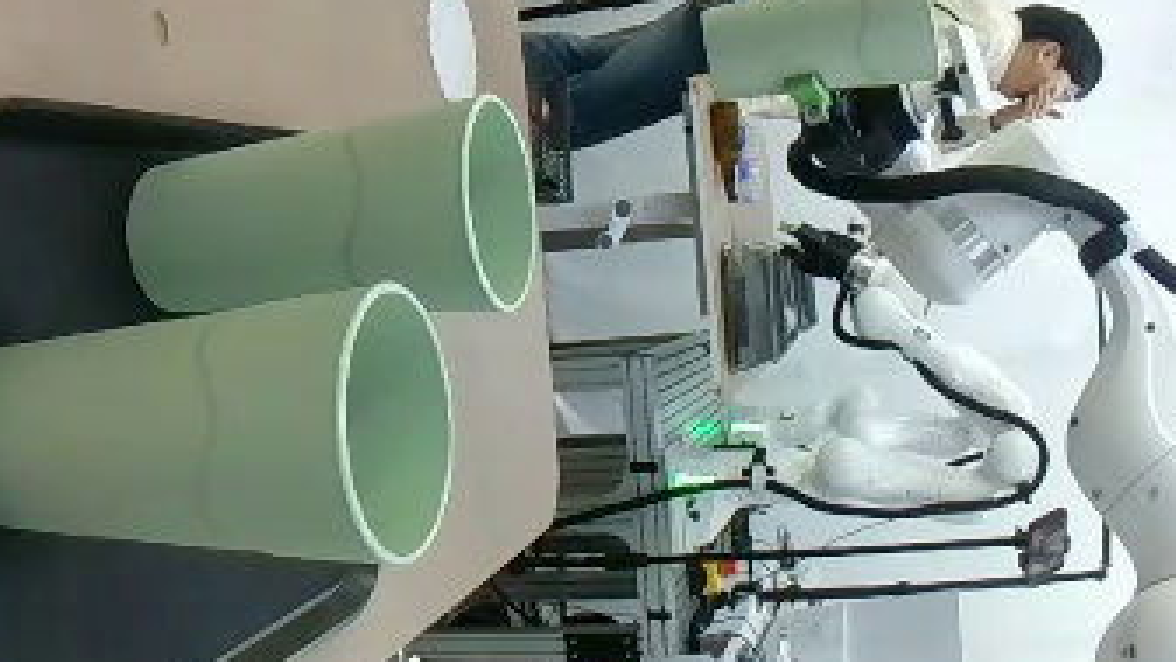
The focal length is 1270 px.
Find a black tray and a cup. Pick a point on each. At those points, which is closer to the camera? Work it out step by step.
Black tray: pixel (110, 646), depth ≈ 50.7 cm
Cup: pixel (288, 429), depth ≈ 35.3 cm
Compare the depths: 35.3 < 50.7
Closer: cup
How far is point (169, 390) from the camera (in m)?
0.371
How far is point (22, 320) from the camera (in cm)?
45.5
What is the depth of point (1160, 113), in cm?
303.0
